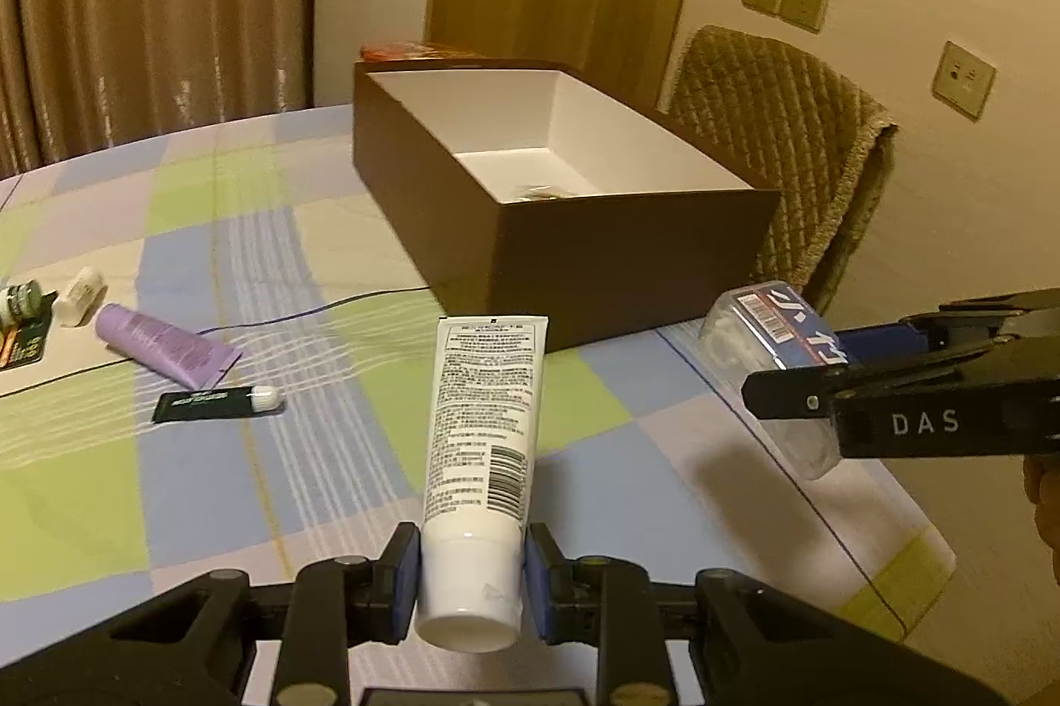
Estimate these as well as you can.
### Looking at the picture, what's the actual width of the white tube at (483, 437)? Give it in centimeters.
3.0 cm

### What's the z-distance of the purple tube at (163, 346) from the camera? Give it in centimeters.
32.3 cm

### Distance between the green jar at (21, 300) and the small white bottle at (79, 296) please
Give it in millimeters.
56 mm

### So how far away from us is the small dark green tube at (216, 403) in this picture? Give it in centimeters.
30.8 cm

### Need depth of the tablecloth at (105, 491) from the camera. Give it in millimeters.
264 mm

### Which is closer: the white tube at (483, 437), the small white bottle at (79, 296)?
the white tube

